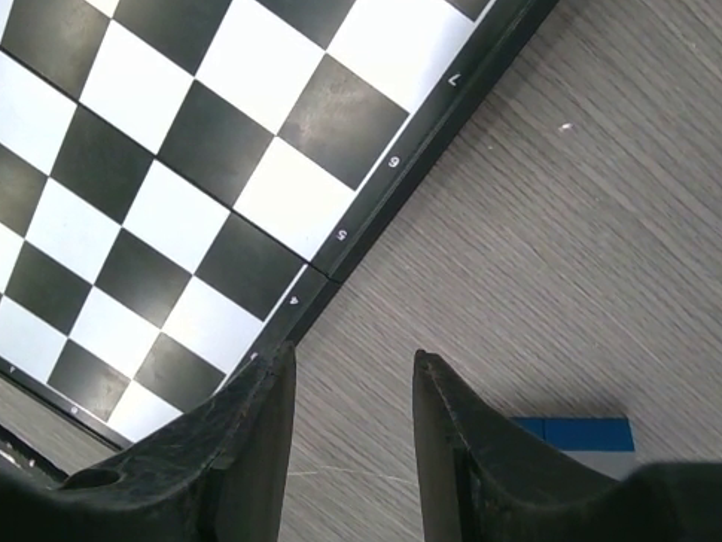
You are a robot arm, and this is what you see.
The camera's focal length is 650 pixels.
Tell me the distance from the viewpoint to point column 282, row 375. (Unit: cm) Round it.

12 cm

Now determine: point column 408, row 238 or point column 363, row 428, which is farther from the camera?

point column 363, row 428

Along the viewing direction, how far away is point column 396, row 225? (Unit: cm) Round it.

23 cm

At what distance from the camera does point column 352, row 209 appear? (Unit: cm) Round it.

22 cm

